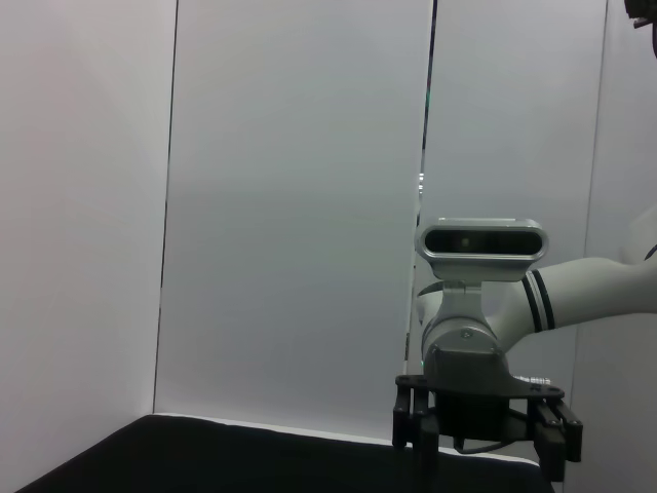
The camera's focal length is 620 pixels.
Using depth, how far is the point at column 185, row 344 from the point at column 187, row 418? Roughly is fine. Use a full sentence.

The real-world distance between the point at column 185, row 344 and the point at column 187, row 418 is approximately 4 in.

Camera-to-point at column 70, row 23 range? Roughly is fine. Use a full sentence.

The distance between the lens and the point at column 70, row 23 is 27 in.

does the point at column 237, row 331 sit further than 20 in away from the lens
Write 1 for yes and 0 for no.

1

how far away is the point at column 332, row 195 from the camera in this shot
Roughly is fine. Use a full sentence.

In camera coordinates, the point at column 332, row 195 has a depth of 36 in.

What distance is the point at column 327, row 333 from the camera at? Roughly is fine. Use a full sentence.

From where the picture was taken, the point at column 327, row 333 is about 36 in away.

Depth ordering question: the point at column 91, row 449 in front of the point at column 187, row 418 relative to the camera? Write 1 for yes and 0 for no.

1

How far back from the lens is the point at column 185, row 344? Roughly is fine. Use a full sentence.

The distance from the camera to the point at column 185, row 344 is 37 in.

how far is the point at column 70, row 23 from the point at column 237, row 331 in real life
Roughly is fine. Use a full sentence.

As the crow flies, the point at column 237, row 331 to the point at column 70, row 23 is 18 in.

